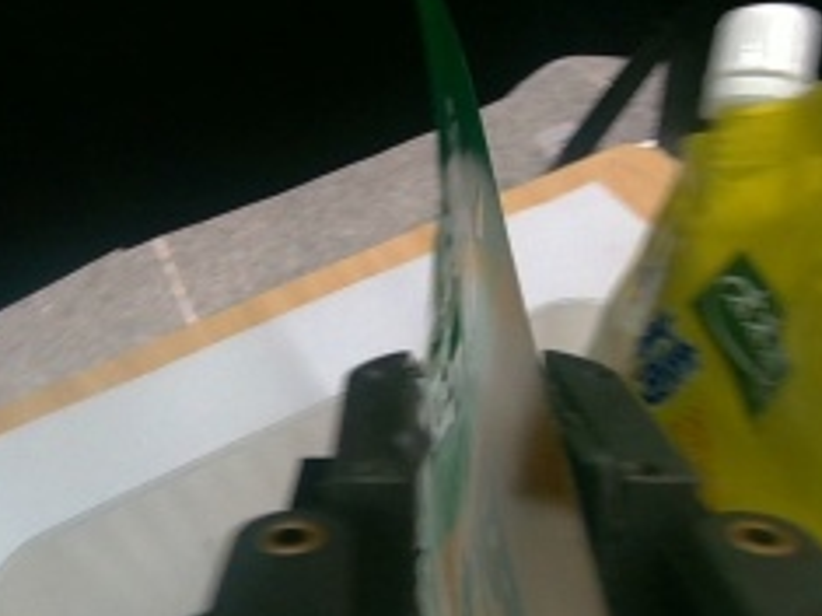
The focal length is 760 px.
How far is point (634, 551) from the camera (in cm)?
7.8
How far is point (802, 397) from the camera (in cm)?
13.7
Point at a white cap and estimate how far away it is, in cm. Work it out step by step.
Location: (764, 43)
Endpoints: (711, 61), (816, 61)
Apparent size = 816 - 711 = 105 px
Physical size ~ 2.2 cm
Distance from the camera = focal length * physical size / apparent size = 760 * 2.2 / 105 = 15.9 cm
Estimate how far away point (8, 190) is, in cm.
107.9
